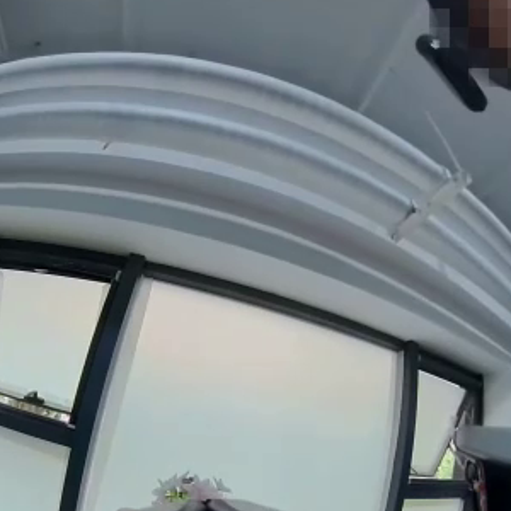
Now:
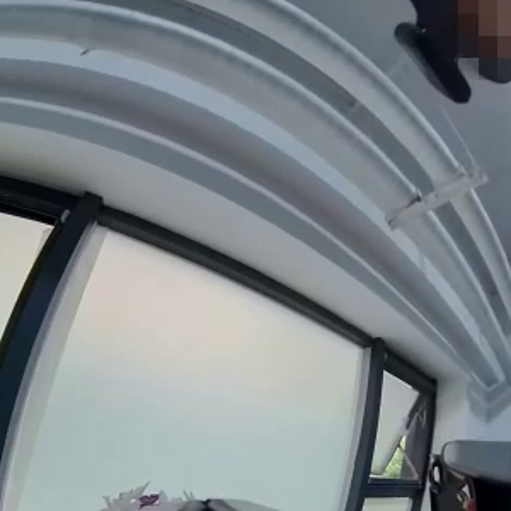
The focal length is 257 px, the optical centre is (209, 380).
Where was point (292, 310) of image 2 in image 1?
[320, 326]
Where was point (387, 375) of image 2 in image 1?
[425, 375]
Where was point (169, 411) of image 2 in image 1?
[215, 422]
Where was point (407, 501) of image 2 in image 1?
[458, 502]
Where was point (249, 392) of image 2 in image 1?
[284, 403]
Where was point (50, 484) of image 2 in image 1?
[122, 482]
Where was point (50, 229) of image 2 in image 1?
[108, 286]
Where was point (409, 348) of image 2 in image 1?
[444, 347]
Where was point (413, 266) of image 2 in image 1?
[431, 269]
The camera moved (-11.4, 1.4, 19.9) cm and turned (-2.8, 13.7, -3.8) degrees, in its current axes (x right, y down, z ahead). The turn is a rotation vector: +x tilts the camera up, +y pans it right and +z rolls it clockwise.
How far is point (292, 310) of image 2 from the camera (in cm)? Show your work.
Match in image 1: (320, 326)
Lens distortion: too large to triangulate
Estimated depth ≈ 122.4 cm
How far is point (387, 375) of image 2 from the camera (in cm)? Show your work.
Match in image 1: (425, 375)
Lens distortion: too large to triangulate
Estimated depth ≈ 156.3 cm
